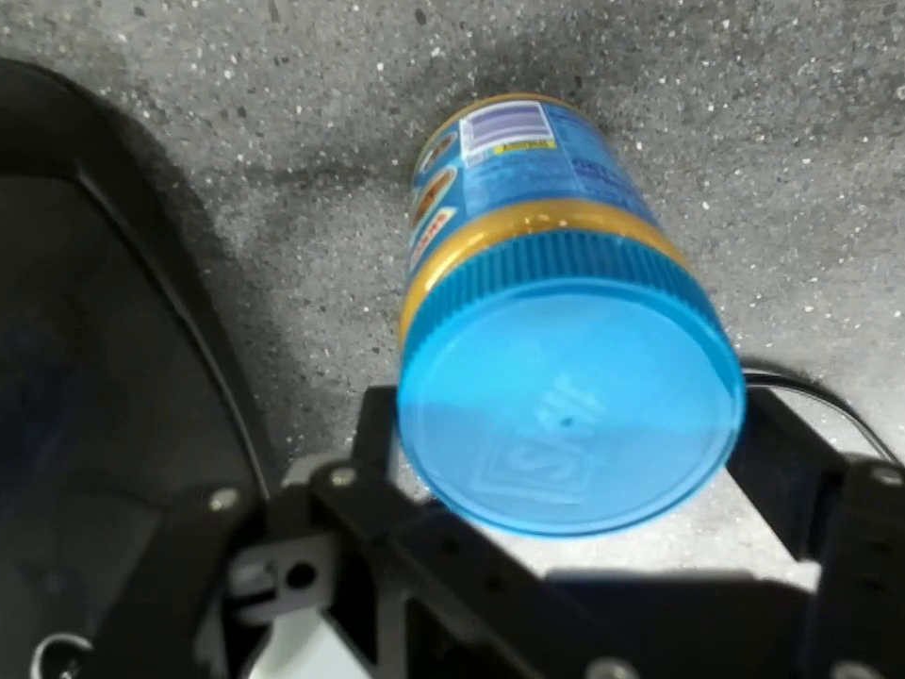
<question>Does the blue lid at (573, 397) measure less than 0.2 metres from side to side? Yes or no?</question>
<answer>yes</answer>
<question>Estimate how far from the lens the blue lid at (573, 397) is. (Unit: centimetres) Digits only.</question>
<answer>14.1</answer>
